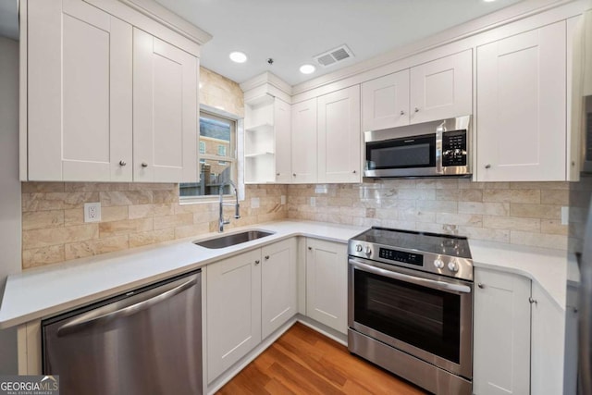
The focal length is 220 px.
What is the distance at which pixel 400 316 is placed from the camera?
160cm

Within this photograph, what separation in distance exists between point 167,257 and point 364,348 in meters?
1.62

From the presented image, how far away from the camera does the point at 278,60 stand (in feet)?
6.79

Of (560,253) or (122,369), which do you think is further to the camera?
(560,253)

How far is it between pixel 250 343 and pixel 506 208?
224cm

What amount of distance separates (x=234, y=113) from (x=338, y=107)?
110cm

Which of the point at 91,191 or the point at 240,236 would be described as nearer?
the point at 91,191

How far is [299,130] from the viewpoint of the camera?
101 inches

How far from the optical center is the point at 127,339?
3.51 ft

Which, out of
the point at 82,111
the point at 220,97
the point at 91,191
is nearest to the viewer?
the point at 82,111

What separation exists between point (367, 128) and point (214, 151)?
1.58 metres

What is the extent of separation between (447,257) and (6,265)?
8.19 feet

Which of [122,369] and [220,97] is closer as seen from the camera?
[122,369]

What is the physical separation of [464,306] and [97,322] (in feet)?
6.34

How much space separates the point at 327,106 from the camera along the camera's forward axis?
2.34 meters

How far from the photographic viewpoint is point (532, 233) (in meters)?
1.63

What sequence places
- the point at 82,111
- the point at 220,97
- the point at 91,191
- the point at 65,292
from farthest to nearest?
1. the point at 220,97
2. the point at 91,191
3. the point at 82,111
4. the point at 65,292

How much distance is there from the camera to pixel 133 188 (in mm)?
1668

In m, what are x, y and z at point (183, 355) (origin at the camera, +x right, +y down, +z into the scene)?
(-0.65, 0.92, 1.30)

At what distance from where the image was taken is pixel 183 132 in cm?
163

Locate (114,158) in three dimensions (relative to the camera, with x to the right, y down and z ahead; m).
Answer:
(-1.06, -0.23, 1.30)

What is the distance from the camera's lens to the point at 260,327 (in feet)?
5.99

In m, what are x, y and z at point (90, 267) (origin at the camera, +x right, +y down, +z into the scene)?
(-1.17, 0.40, 1.27)
